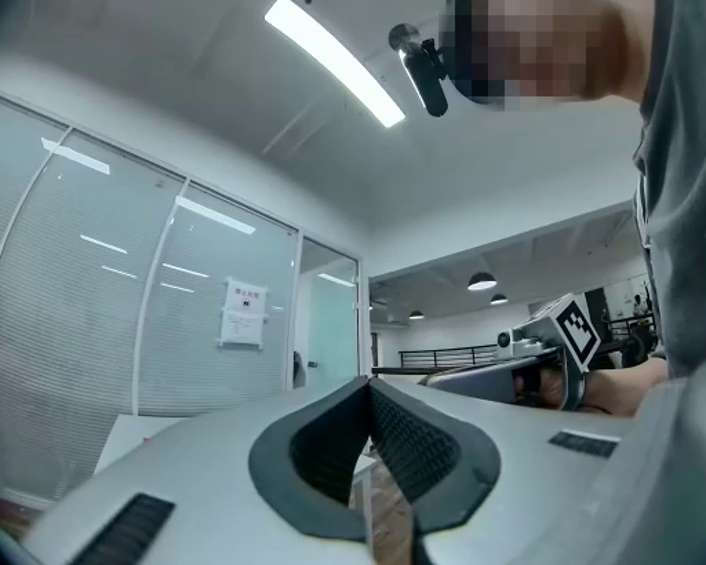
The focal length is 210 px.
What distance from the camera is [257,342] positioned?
1513 millimetres

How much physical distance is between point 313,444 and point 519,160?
2.757 metres

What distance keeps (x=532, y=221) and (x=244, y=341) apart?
2.663 m

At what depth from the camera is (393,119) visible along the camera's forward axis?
126.8cm

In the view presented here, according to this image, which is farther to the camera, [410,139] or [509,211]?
[410,139]

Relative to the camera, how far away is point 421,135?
209.4 centimetres

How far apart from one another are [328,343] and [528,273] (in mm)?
5180

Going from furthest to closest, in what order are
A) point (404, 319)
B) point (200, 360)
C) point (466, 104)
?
1. point (404, 319)
2. point (466, 104)
3. point (200, 360)

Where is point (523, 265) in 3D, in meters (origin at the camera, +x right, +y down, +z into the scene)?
(4.210, -0.377, 4.158)

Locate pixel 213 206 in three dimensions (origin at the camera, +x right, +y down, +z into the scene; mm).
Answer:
(-1116, -584, 1427)

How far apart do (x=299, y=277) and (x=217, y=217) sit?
2.908 ft

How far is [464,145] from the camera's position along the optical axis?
209.7cm

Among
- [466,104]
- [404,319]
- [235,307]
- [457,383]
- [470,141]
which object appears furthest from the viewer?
[404,319]

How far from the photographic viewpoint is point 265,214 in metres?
1.743

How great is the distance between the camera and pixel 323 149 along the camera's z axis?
92.23 inches

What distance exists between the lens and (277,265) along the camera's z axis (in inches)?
70.35

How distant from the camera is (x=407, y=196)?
254.1 centimetres

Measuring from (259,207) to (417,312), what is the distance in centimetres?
499.1

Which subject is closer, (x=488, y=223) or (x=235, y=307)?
(x=235, y=307)

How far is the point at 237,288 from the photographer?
1483 mm

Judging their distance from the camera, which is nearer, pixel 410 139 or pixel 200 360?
pixel 200 360

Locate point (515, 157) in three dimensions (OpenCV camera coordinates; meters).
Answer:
(1.775, -1.376, 1.653)

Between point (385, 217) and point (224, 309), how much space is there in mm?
2212
